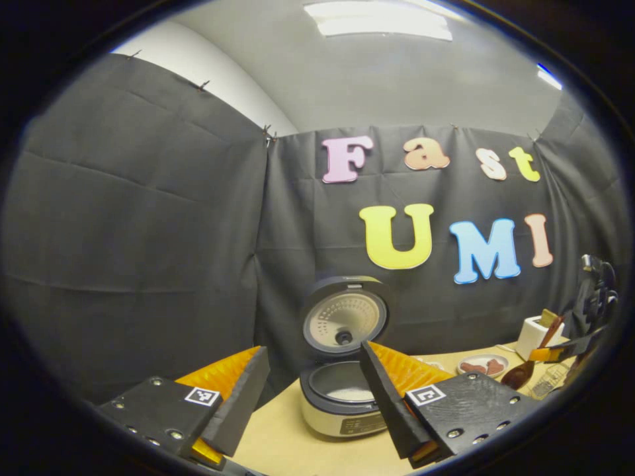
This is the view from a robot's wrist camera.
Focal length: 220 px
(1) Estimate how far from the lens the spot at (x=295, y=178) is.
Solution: 1218 mm or so.
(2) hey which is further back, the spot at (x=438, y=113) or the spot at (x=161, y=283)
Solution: The spot at (x=438, y=113) is farther.
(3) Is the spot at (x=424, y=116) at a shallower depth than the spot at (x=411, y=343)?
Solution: no
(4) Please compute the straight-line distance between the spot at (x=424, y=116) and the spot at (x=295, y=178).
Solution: Best guess: 2502 mm.
